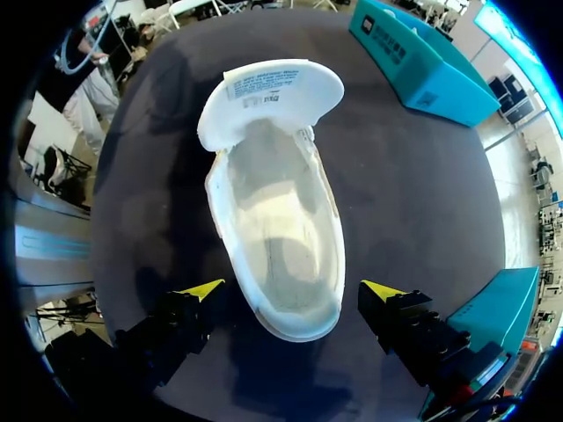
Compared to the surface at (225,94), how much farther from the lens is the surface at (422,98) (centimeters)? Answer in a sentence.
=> Behind the surface at (225,94), at a greater camera distance, sits the surface at (422,98), by 16.7 centimeters.
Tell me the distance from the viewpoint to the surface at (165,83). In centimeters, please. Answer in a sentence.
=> The surface at (165,83) appears at a camera distance of 24.8 centimeters.
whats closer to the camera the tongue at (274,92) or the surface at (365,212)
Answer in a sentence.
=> Comparing the tongue at (274,92) with the surface at (365,212), the nearer to the camera is the tongue at (274,92).
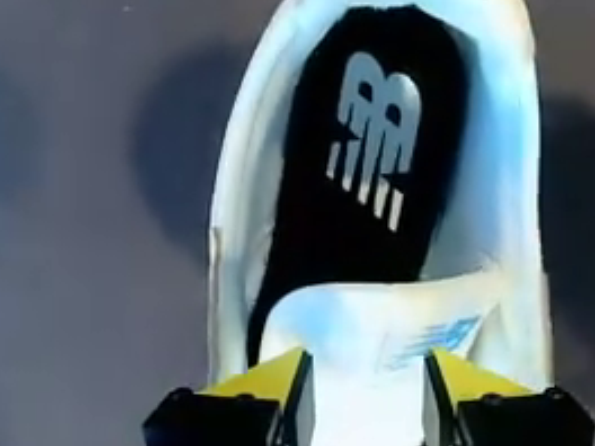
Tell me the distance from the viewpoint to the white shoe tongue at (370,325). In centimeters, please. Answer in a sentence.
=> The white shoe tongue at (370,325) appears at a camera distance of 12.0 centimeters.
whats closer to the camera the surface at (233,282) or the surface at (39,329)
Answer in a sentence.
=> Comparing the surface at (233,282) with the surface at (39,329), the nearer to the camera is the surface at (233,282).
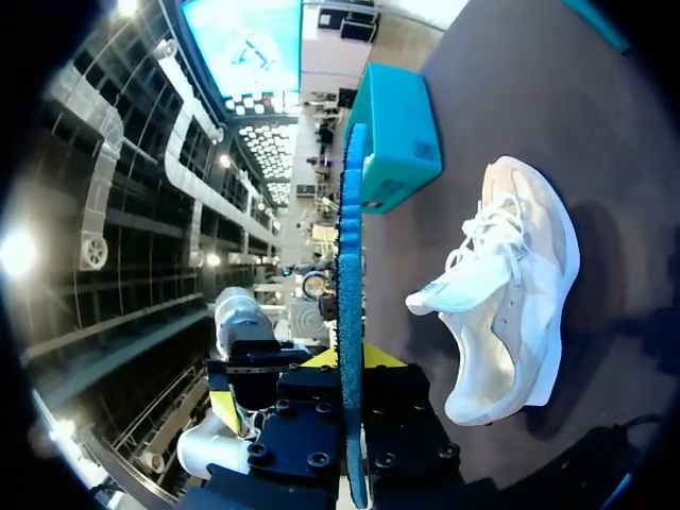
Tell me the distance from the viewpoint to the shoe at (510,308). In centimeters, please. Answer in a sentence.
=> The shoe at (510,308) appears at a camera distance of 13.7 centimeters.
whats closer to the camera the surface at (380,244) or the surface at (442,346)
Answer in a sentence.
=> Comparing the surface at (380,244) with the surface at (442,346), the nearer to the camera is the surface at (442,346).
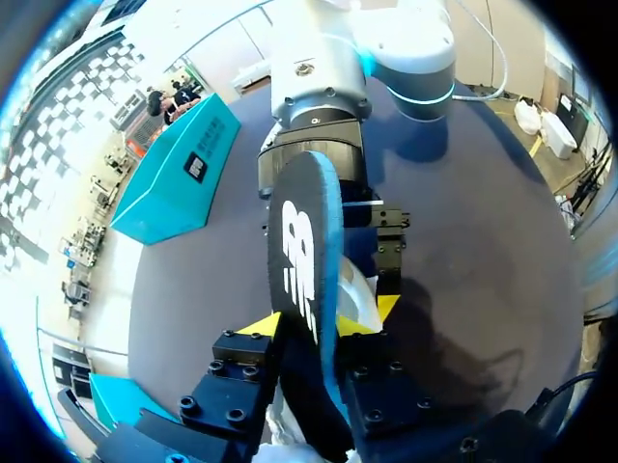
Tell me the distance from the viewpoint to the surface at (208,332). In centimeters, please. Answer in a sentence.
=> The surface at (208,332) appears at a camera distance of 26.6 centimeters.
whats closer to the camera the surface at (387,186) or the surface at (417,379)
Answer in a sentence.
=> Comparing the surface at (387,186) with the surface at (417,379), the nearer to the camera is the surface at (417,379).
